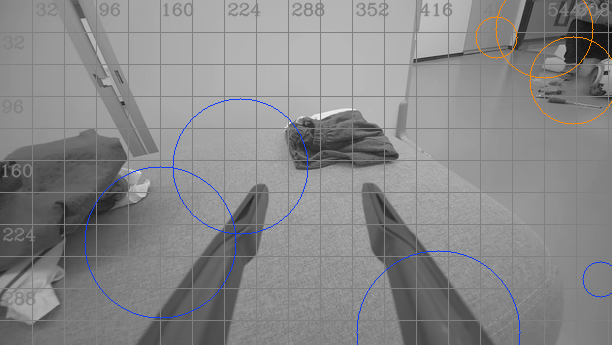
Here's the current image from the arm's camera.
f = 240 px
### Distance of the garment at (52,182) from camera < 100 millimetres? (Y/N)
N

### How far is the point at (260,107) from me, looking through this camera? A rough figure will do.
I'd estimate 806 millimetres.

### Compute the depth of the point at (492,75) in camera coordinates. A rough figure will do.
It's roughly 2777 millimetres from the lens.

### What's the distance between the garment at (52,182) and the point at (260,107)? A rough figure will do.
About 646 millimetres, straight-line.

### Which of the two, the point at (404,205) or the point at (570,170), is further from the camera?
The point at (570,170) is the farther one.

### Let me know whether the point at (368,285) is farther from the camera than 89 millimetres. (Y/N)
Y

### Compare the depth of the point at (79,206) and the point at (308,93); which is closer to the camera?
I'd say the point at (79,206).

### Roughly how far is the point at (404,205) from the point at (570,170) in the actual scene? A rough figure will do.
Best guess: 1733 millimetres.

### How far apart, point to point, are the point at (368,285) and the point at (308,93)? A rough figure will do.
It comes to 739 millimetres.

